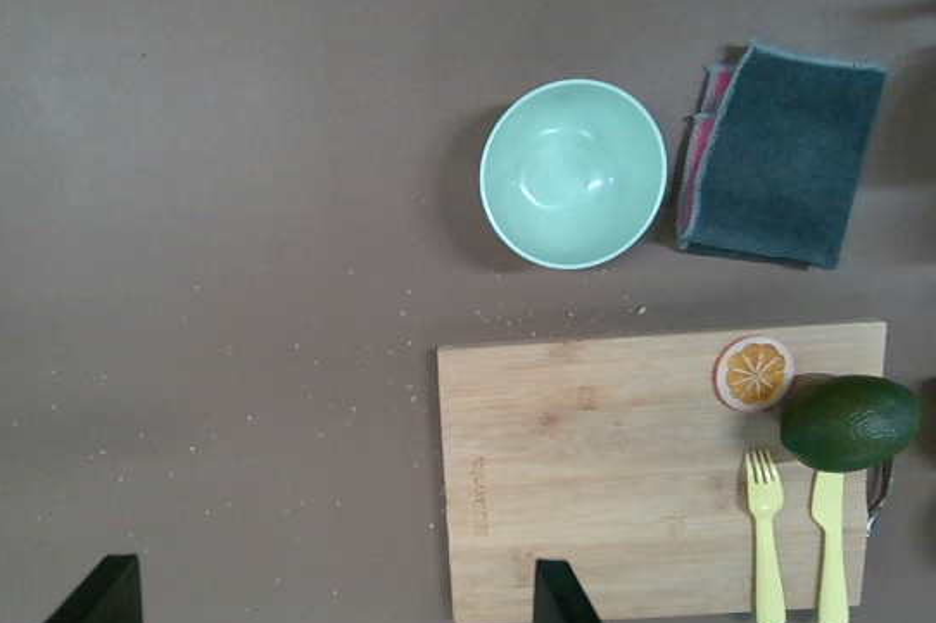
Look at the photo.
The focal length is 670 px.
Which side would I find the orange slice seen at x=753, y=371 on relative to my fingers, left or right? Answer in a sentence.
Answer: In this image, the orange slice seen at x=753, y=371 sits on the gripper's right.
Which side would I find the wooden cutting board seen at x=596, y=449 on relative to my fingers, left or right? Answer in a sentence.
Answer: In this image, the wooden cutting board seen at x=596, y=449 sits on the gripper's right.
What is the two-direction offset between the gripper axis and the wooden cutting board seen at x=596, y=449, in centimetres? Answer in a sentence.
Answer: Aligning the claw with the wooden cutting board seen at x=596, y=449 in the end effector's frame takes 17.3 cm to the right and 6.9 cm down.
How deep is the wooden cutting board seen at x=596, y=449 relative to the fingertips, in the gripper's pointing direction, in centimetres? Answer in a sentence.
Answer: Only counting the approach direction, the wooden cutting board seen at x=596, y=449 is forward of the fingertip plane by 33.8 cm.
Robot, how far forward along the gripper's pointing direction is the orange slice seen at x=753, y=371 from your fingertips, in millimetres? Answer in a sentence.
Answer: Counting only the direction the gripper points, the orange slice seen at x=753, y=371 is ahead of the jaw tips by 324 mm.
